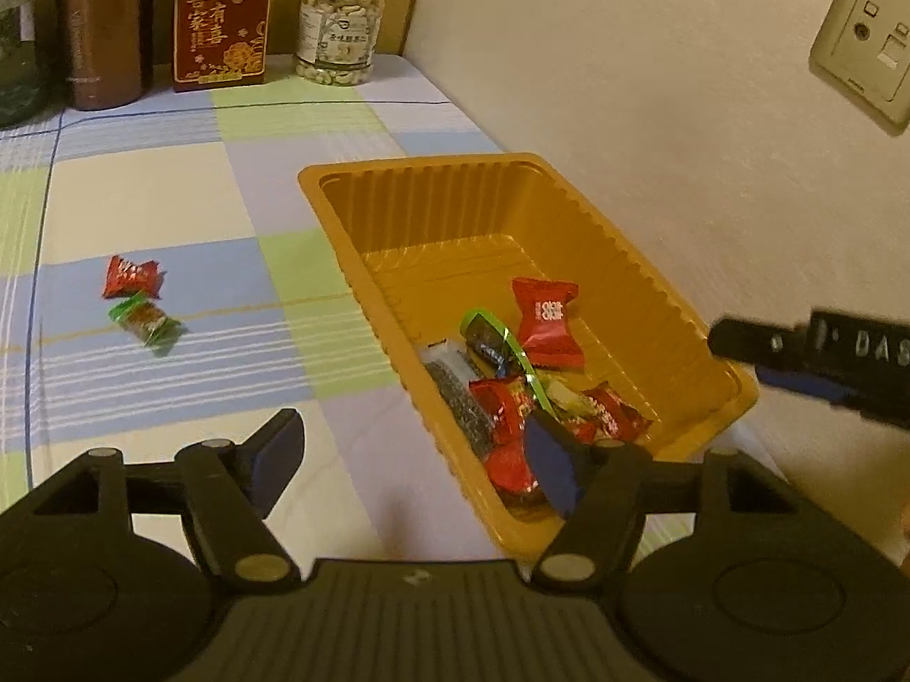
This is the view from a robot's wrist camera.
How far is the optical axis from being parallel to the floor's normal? 43 deg
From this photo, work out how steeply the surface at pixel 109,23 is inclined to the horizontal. 87 deg
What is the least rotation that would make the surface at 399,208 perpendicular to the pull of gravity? 75 deg
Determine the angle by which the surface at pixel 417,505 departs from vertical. 90 deg
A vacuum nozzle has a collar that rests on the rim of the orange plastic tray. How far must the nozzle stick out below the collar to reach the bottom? 6.4 cm
